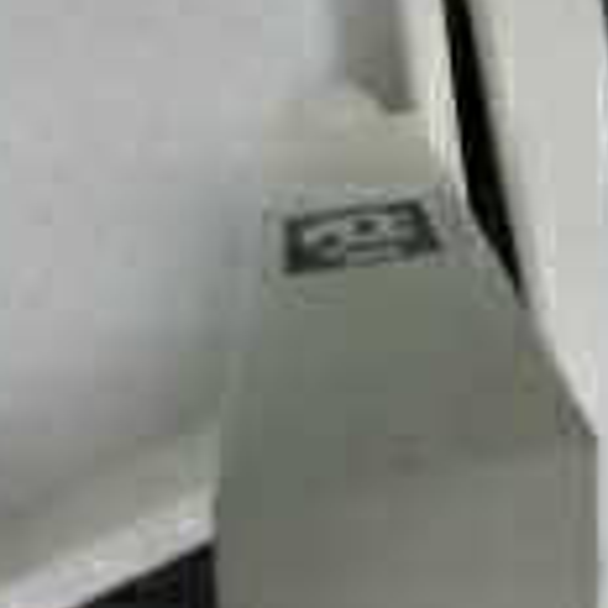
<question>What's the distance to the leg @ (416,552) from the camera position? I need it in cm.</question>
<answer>6.8</answer>
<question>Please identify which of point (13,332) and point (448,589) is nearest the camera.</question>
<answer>point (448,589)</answer>
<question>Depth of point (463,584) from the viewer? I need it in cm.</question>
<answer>6.8</answer>
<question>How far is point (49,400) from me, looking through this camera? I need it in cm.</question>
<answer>20.0</answer>
